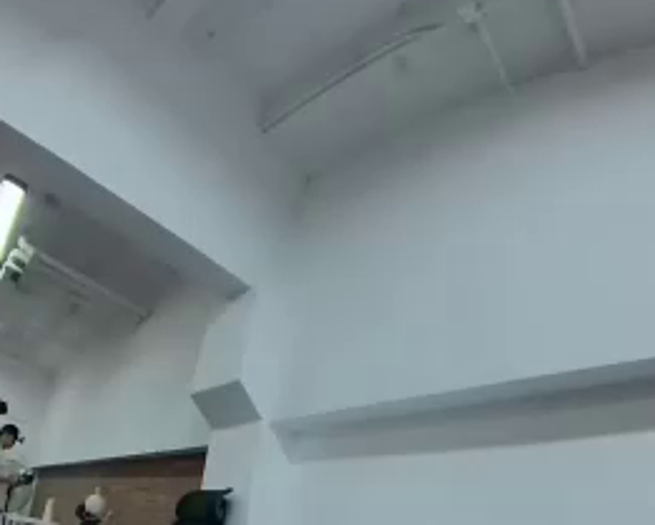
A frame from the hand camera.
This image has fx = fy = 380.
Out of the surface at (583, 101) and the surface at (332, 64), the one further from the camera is the surface at (332, 64).
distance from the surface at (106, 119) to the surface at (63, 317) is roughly 3.63 metres
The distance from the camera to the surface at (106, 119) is 1.66 metres.
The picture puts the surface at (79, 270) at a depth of 3.62 metres.
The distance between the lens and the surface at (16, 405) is 4.53 metres.
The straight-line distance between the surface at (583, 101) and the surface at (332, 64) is 1.35 metres.
